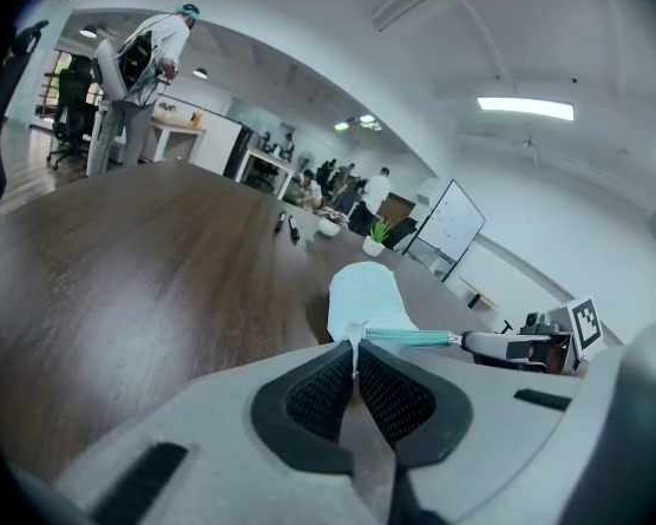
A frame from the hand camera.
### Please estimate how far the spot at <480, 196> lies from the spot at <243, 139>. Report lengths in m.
3.90 m

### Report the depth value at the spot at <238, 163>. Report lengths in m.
2.27 m

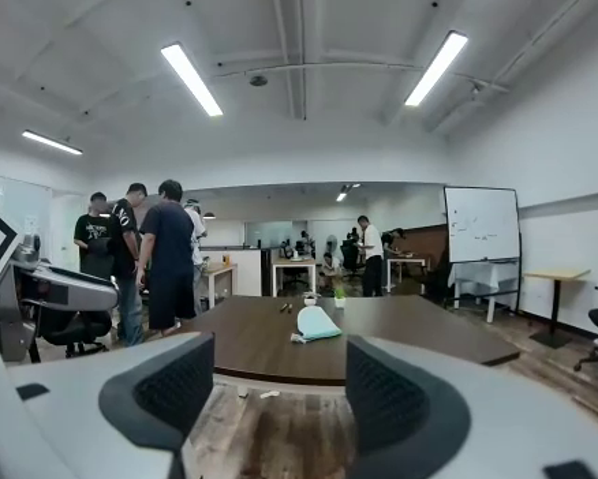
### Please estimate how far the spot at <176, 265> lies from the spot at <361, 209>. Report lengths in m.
5.04 m

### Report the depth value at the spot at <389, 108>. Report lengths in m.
3.14 m

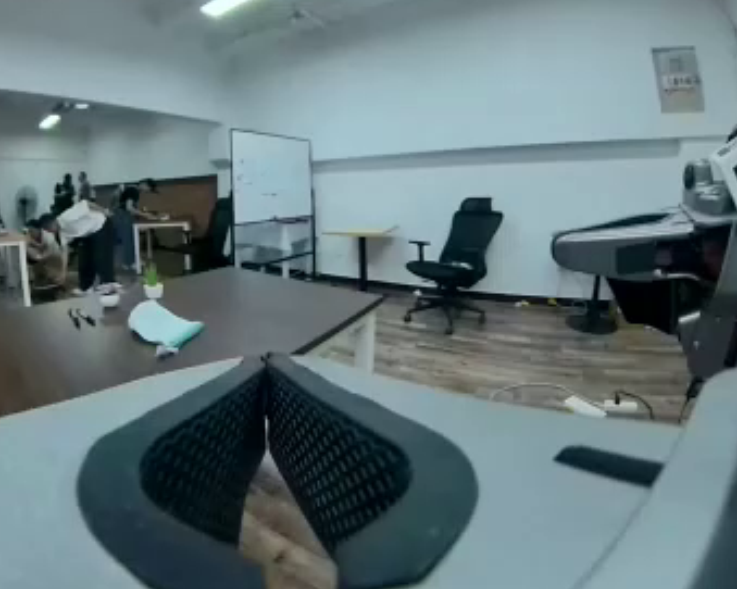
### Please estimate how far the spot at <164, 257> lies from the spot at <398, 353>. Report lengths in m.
4.07 m

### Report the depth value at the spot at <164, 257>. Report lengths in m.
4.53 m

